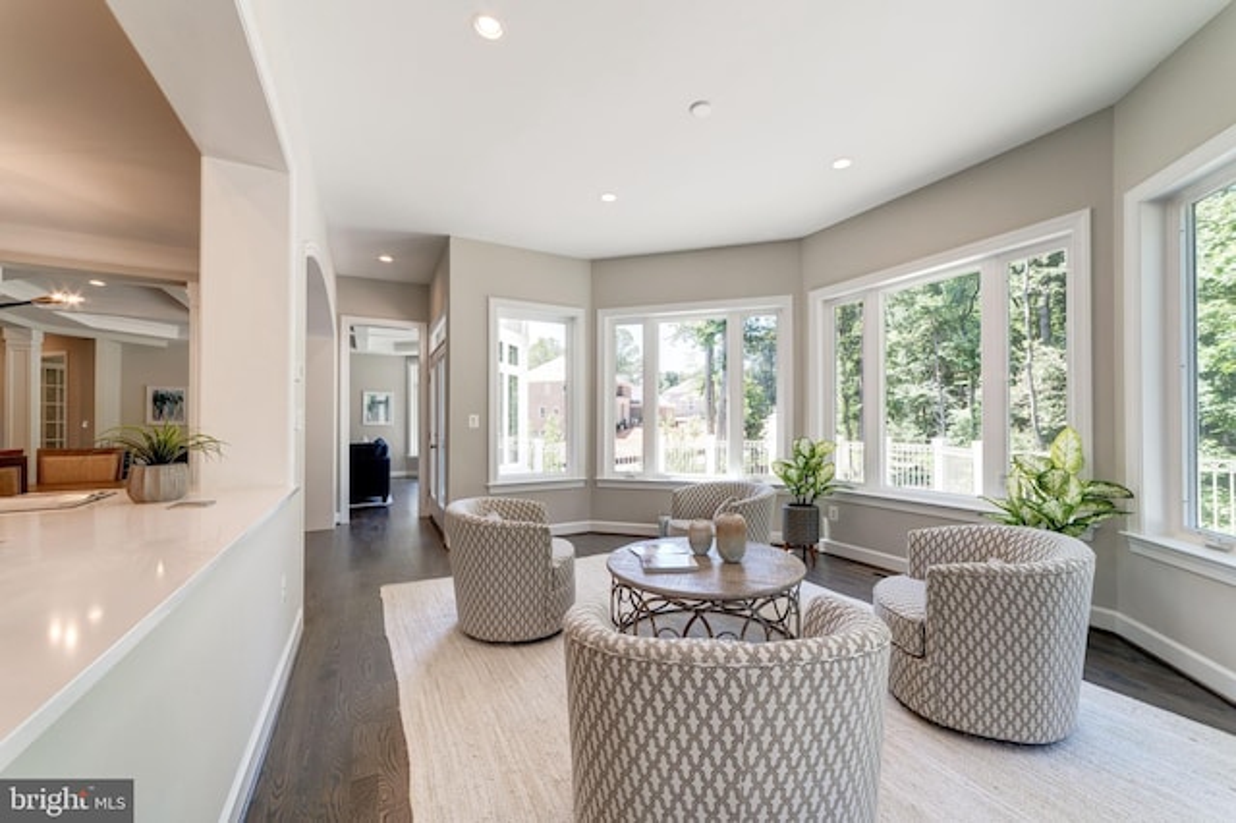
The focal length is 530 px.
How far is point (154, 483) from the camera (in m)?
2.090
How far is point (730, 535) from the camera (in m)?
2.693
